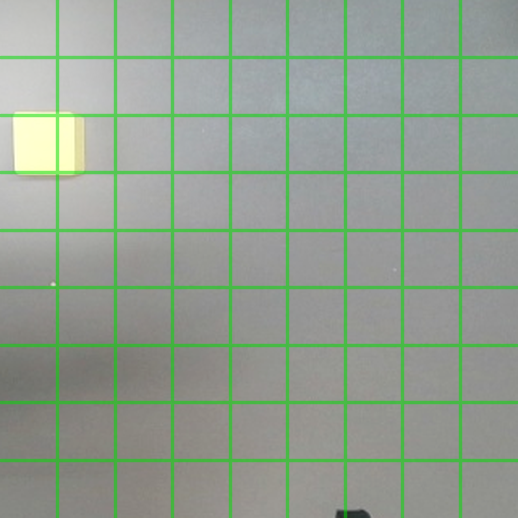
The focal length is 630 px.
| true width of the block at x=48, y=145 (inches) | 2.2 |
